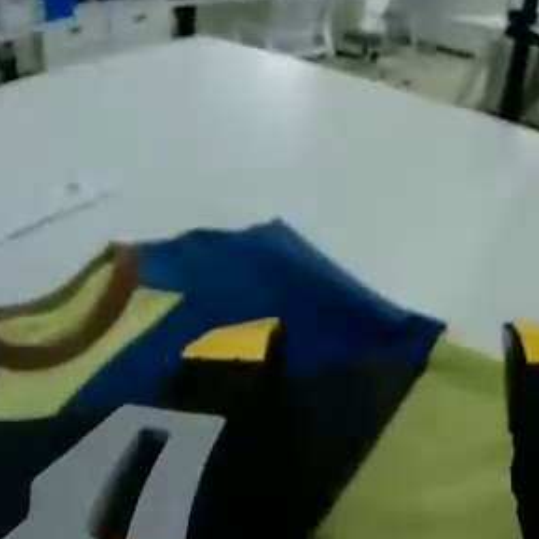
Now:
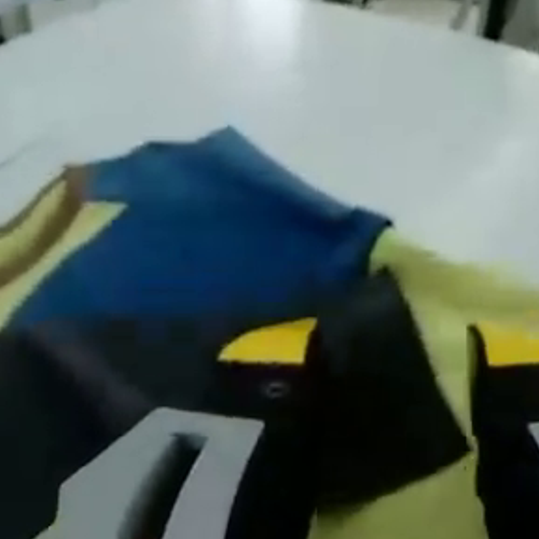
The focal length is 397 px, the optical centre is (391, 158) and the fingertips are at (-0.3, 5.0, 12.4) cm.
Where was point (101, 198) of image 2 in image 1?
[153, 285]
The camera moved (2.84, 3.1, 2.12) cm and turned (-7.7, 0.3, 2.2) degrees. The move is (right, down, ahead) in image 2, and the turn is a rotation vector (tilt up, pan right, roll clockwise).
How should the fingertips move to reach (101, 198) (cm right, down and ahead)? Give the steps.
In image 1: (153, 285)
Lens distortion: too large to triangulate
Estimated depth ≈ 19.1 cm
Right of the camera ≈ -17.4 cm
Down from the camera ≈ 2.4 cm
Offset = (right, down, depth) − fingertips = (-17.4, 2.4, 19.1) − (-0.3, 5.0, 12.4) = (-17.1, -2.6, 6.7) cm
Between the fingers? no
